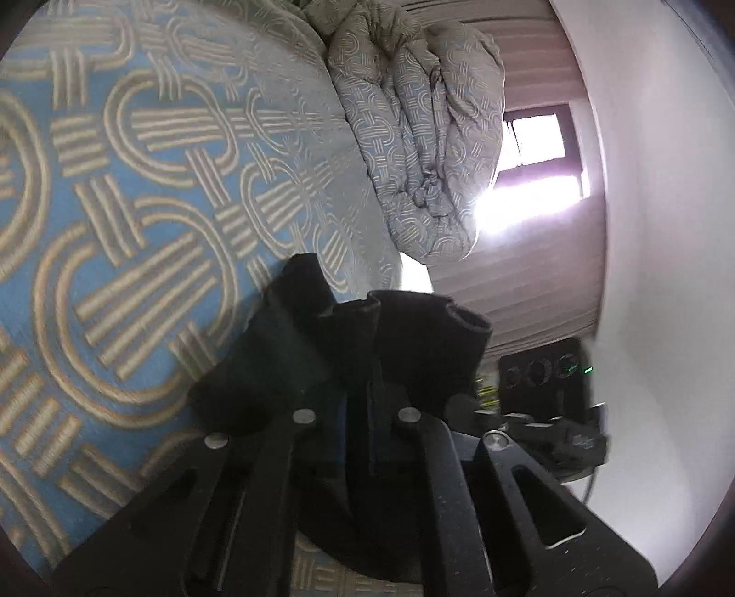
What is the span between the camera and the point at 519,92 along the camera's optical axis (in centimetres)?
145.7

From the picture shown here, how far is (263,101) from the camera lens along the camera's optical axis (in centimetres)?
18.3

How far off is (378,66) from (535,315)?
8.891 ft

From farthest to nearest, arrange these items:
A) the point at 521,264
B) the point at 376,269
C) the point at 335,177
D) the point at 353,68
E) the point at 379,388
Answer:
1. the point at 521,264
2. the point at 353,68
3. the point at 376,269
4. the point at 335,177
5. the point at 379,388

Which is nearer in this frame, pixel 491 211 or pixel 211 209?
pixel 211 209

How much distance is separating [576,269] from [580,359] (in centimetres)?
274.7

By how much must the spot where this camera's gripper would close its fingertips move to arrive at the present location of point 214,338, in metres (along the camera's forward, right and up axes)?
(-0.029, -0.057, 0.016)

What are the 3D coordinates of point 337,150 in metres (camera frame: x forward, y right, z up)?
(0.360, -0.026, 0.200)

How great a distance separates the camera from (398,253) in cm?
64.5

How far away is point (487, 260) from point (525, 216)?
0.52 metres

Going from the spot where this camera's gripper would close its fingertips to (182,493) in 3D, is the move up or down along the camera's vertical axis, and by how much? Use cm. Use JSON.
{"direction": "down", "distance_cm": 1.9}

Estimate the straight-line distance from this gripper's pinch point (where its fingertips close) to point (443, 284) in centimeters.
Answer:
236.4

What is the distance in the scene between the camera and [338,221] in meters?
0.29

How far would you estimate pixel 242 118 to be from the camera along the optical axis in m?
0.15

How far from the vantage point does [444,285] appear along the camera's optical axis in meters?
2.38

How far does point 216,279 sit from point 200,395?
5.0 cm

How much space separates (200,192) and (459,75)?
62.5 centimetres

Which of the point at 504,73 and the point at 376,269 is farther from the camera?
the point at 504,73

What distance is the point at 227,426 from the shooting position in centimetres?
9.2

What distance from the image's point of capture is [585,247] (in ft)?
6.42

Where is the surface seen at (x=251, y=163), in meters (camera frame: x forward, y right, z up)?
(0.154, -0.066, 0.081)

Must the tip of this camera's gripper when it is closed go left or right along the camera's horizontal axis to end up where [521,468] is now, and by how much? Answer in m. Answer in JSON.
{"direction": "right", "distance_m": 0.045}

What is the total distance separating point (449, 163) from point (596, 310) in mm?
3039

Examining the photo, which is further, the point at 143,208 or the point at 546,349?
the point at 546,349

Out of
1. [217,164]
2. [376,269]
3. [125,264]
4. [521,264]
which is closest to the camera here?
[125,264]

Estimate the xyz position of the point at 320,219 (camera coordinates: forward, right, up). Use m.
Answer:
(0.241, -0.032, 0.064)

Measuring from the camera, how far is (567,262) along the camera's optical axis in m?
2.07
